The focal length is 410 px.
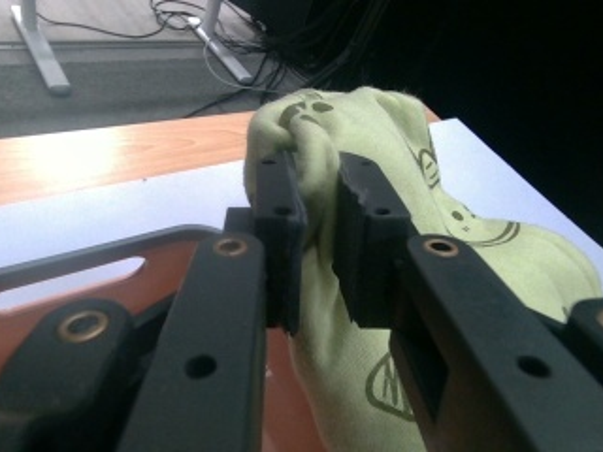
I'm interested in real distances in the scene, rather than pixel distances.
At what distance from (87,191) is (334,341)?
0.31 metres

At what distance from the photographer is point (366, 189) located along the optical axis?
3.83 inches

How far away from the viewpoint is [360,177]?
0.337 ft

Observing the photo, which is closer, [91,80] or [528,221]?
[528,221]

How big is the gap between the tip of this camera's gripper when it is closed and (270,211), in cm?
2.1

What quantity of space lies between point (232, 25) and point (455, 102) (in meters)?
1.23

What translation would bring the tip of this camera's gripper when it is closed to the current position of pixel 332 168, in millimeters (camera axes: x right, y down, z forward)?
(8, -11, 2)

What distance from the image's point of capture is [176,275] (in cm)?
26.9

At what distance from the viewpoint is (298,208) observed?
9.0 cm

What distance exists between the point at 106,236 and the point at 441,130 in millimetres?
568

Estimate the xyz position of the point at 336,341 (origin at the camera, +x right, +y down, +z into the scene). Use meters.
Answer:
(0.009, 0.030, 0.107)

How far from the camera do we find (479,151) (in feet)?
2.30

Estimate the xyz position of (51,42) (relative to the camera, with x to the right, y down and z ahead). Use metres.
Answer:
(-0.923, -0.679, 1.462)

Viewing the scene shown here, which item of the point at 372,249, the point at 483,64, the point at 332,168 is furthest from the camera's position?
the point at 483,64

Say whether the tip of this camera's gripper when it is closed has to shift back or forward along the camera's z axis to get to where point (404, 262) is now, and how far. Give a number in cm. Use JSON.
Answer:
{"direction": "back", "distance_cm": 2.4}

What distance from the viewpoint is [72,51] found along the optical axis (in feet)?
4.84

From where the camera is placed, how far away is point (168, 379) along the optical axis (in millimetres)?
52

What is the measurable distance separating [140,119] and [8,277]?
1.33 meters

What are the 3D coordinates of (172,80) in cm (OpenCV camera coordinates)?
(-51.7, -58.4, 161.2)

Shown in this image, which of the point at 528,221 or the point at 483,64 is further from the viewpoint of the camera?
the point at 483,64

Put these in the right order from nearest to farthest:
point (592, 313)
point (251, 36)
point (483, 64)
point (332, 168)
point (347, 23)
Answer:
point (592, 313) < point (332, 168) < point (483, 64) < point (347, 23) < point (251, 36)

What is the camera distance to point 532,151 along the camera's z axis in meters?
1.27

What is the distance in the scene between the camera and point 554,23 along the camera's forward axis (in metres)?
1.20

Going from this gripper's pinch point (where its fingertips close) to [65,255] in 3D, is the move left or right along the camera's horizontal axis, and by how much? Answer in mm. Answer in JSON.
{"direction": "left", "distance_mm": 124}

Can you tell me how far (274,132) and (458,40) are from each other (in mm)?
1550

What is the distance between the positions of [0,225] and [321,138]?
290 mm

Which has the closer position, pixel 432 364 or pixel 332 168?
pixel 432 364
